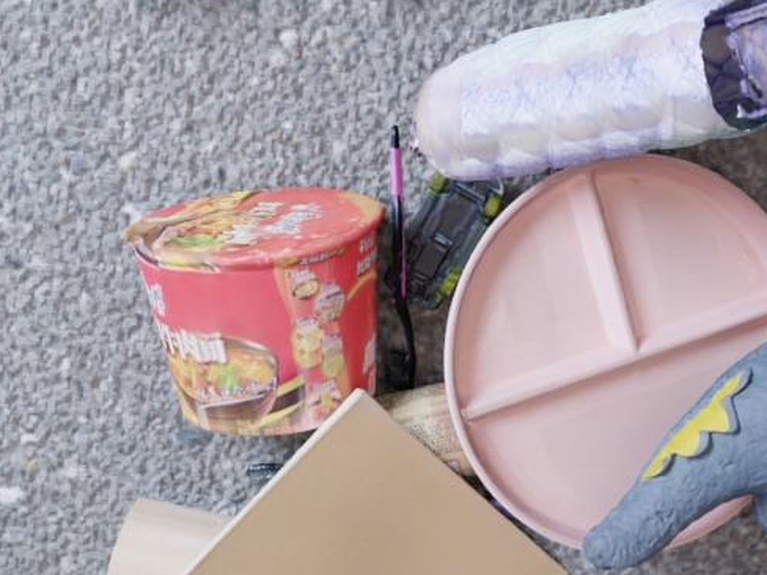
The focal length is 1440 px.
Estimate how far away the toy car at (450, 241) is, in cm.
83.5
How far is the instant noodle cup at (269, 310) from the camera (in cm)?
79.9
